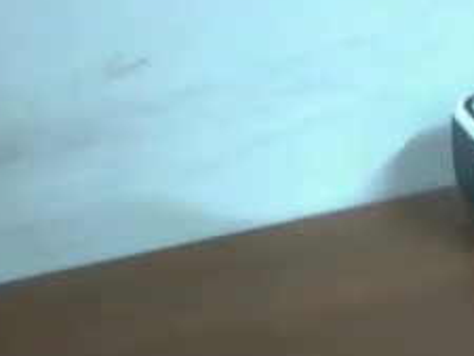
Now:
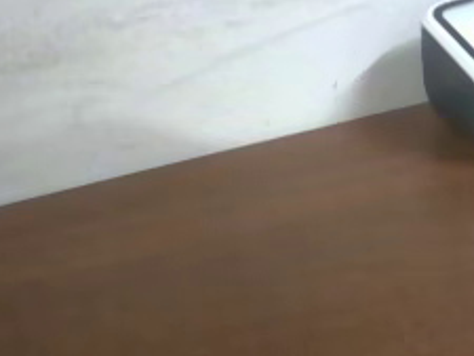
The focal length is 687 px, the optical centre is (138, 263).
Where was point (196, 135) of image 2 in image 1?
[229, 212]
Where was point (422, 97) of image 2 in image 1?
[451, 181]
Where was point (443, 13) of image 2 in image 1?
[473, 104]
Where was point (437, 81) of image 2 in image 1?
[467, 169]
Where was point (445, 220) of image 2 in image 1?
out of view
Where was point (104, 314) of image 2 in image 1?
out of view
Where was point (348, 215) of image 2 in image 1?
[380, 303]
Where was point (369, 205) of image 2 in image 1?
[401, 293]
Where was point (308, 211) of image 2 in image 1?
[340, 297]
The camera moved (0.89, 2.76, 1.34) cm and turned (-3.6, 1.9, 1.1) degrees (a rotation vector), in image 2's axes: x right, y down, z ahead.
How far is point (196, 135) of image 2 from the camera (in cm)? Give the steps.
In image 1: (229, 212)
Lens distortion: small
Corrected for the turn = (229, 212) rotated by (3.6, -1.9, -1.1) degrees = (205, 167)
Disparity in y = 167 - 135 = 32 px
Pixels from centre = 167 - 263 = -96 px
Depth = (focal length * move down - pixels from centre * move ahead) / disparity = (687 * 2.76 - (-96) * 1.34) / 32 = (1896.12 - (-128.64)) / 32 = 2024.76 / 32 = 63.3 cm
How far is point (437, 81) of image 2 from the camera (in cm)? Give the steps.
In image 1: (467, 169)
Lens distortion: small
Corrected for the turn = (467, 169) rotated by (3.6, -1.9, -1.1) degrees = (441, 120)
Disparity in y = 120 - 81 = 39 px
Pixels from centre = 120 - 263 = -143 px
Depth = (focal length * move down - pixels from centre * move ahead) / disparity = (687 * 2.76 - (-143) * 1.34) / 39 = (1896.12 - (-191.62)) / 39 = 2087.74 / 39 = 53.5 cm
